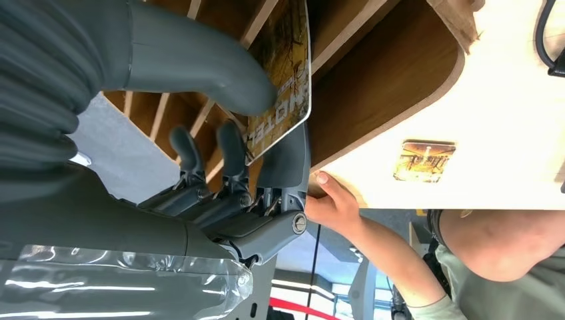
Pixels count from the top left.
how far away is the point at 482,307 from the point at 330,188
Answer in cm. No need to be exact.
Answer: ~56 cm.
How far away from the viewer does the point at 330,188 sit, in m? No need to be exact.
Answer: ~0.39 m.
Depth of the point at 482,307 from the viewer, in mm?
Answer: ~649 mm.
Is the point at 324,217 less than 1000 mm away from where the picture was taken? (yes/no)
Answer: Yes.
